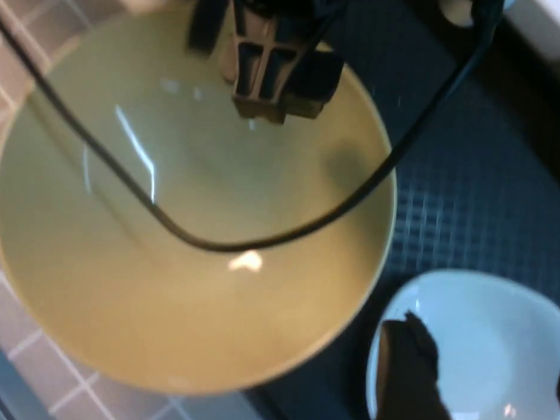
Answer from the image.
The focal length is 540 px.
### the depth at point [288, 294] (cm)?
35.2 centimeters

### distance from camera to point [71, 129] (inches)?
13.4 inches

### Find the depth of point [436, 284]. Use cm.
34.5 centimeters

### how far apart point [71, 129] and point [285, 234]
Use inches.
6.0 inches

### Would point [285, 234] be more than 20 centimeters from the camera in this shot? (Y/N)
Y

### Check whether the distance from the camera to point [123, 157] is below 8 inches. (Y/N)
N

